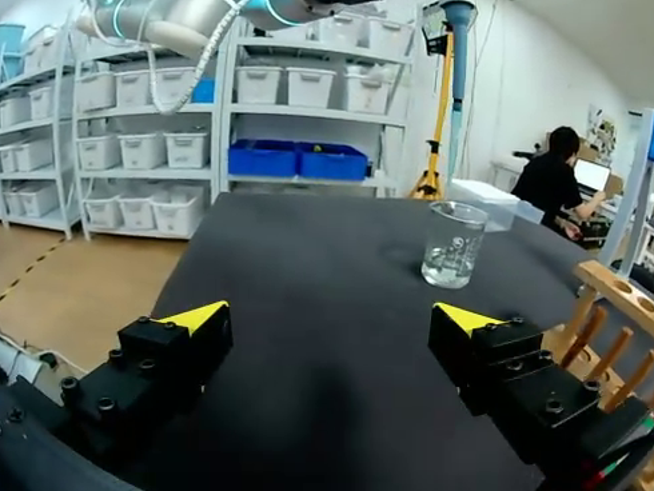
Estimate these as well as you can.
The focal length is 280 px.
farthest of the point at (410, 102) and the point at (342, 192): the point at (342, 192)
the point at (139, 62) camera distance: 1.49 m
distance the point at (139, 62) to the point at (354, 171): 1.91 m
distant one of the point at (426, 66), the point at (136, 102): the point at (426, 66)
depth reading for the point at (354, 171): 1.66 m
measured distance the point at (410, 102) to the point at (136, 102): 1.78 m
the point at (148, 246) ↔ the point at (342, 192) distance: 1.53 m
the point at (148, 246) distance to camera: 1.73 m
